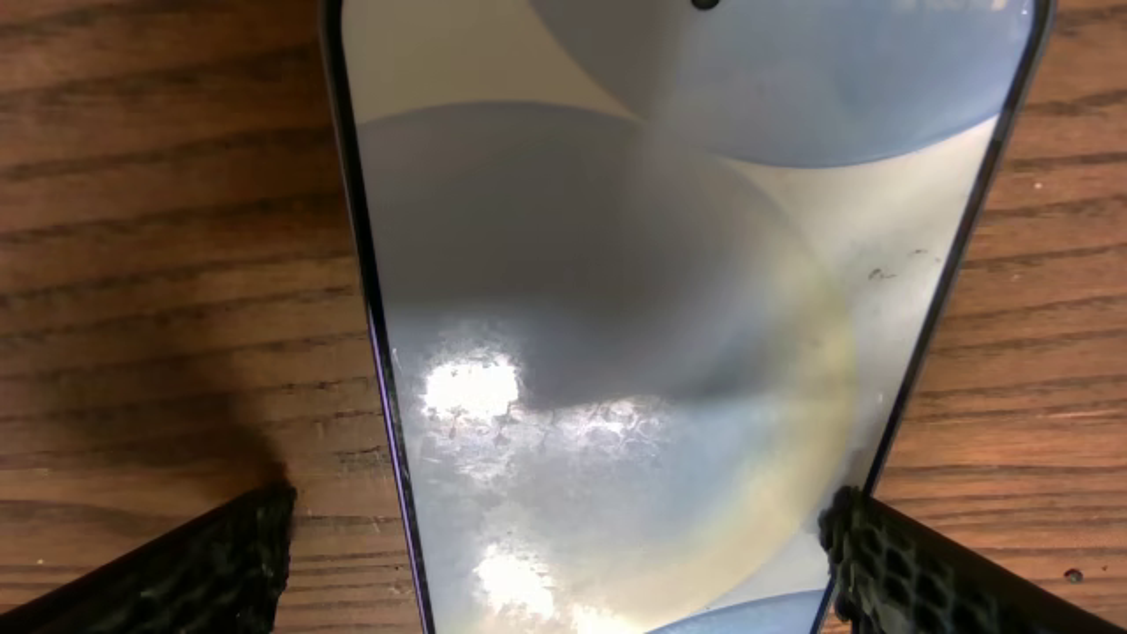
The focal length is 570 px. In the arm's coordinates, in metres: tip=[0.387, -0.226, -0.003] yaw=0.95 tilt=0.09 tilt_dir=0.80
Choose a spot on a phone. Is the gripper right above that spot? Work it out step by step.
Phone: pixel (666, 182)
Where the gripper would land: (559, 520)
Error right in the image ≈ 0.012 m
Error up in the image ≈ 0.057 m
Image right, in the arm's axes = (cos(yaw), sin(yaw)) = (cos(0.95), sin(0.95)) = (0.582, 0.813)
Image up, in the arm's axes = (-sin(yaw), cos(yaw)) = (-0.813, 0.582)
Move = error right × image right + error up × image up = 0.012 × (0.582, 0.813) + 0.057 × (-0.813, 0.582) = (-0.039, 0.043) m
New position = tip + move = (0.387, -0.226) + (-0.039, 0.043) = (0.348, -0.183) m
Distance to move = √((-0.039)² + 0.043²) = 0.058 m
Lined up (within 0.02 m)? 0.058 ≥ 0.02, so no
